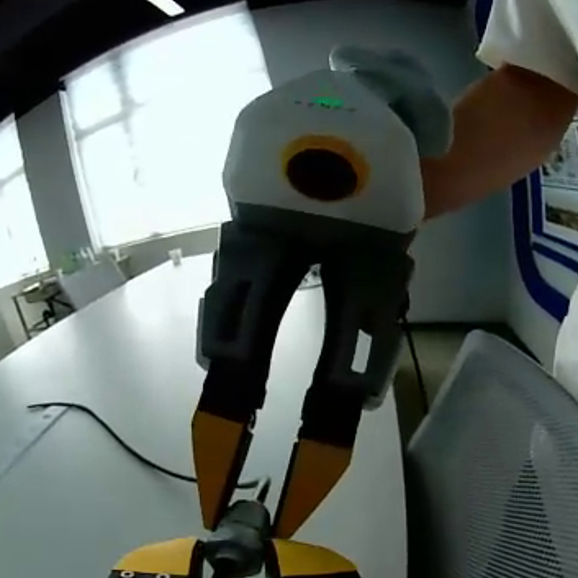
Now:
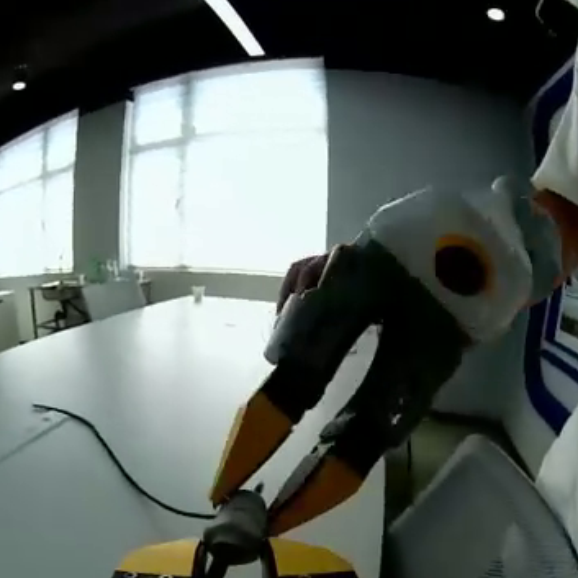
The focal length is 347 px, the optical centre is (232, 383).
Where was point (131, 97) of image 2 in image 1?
[63, 86]
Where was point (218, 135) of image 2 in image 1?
[157, 98]
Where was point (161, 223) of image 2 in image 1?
[123, 198]
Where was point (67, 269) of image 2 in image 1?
[44, 268]
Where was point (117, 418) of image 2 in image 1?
[113, 396]
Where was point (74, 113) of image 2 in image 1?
[11, 118]
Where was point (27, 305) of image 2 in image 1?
[13, 313]
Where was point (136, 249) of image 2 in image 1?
[105, 230]
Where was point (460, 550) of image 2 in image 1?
[485, 458]
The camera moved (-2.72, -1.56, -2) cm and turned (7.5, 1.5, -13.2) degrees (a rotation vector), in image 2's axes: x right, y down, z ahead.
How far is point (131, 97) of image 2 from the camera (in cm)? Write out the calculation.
Match in image 1: (63, 86)
Lens distortion: too large to triangulate
Estimated depth: about 237.3 cm
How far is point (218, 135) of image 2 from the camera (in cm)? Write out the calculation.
Match in image 1: (157, 98)
Lens distortion: too large to triangulate
Estimated depth: about 228.6 cm
